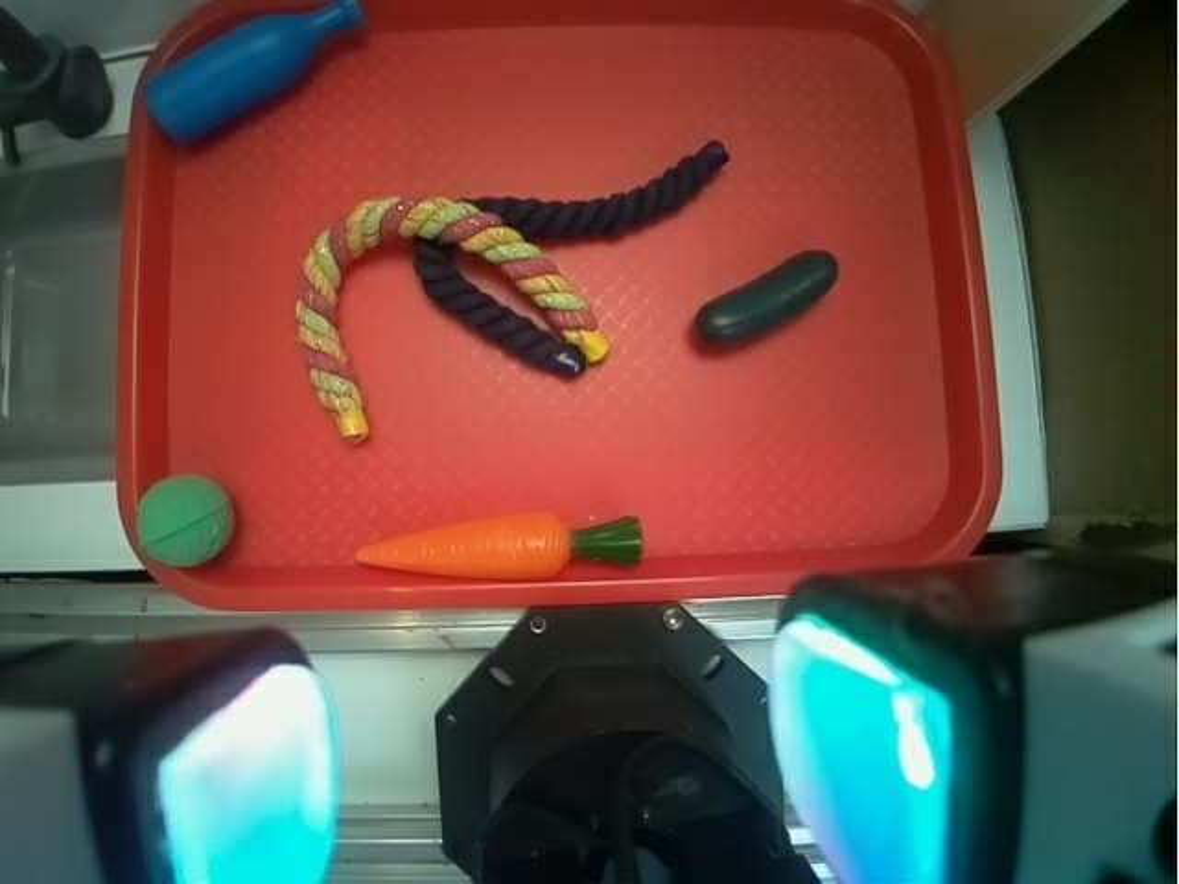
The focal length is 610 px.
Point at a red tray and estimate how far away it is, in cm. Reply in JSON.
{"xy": [986, 369], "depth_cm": 27.5}
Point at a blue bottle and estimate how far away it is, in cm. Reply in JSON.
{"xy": [242, 70], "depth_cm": 26.6}
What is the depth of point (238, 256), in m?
0.283
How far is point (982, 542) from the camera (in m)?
0.288
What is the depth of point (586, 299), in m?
0.285
